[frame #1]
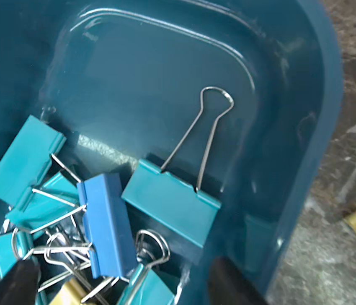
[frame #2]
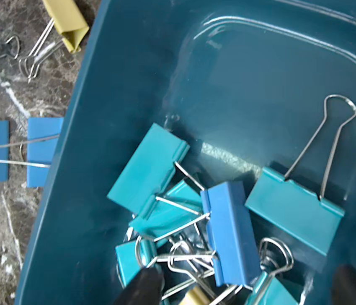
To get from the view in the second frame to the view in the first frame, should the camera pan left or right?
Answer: right
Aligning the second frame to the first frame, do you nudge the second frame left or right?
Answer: left
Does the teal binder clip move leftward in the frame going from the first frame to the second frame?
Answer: no
